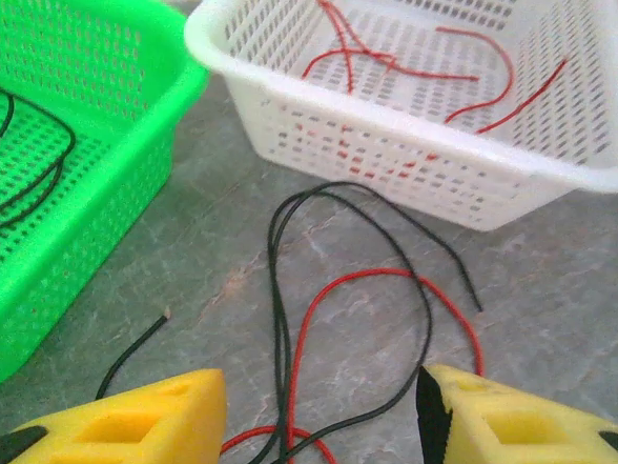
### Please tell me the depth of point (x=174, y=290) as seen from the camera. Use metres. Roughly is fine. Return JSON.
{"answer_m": 0.25}

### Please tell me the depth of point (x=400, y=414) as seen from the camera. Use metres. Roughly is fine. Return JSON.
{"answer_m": 0.23}

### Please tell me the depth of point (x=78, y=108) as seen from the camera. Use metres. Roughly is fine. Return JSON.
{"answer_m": 0.31}

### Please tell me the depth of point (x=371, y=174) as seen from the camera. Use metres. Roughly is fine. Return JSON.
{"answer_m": 0.28}

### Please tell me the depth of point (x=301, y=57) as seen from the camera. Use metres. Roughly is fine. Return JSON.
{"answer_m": 0.38}

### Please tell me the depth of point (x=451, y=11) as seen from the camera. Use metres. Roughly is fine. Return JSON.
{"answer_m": 0.45}

